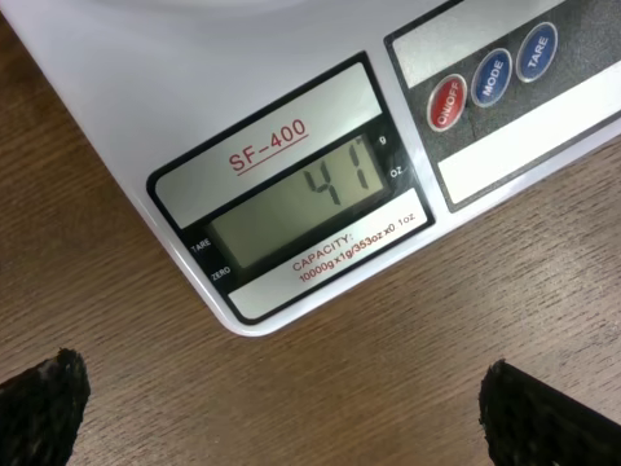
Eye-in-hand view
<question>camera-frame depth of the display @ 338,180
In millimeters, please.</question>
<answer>121 mm</answer>
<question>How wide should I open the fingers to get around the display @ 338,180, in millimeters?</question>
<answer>17 mm</answer>
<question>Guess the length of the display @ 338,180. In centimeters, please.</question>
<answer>5.0 cm</answer>
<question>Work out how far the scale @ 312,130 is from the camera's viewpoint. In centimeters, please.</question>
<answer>11.4 cm</answer>
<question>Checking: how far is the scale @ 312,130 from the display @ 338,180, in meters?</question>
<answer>0.016 m</answer>
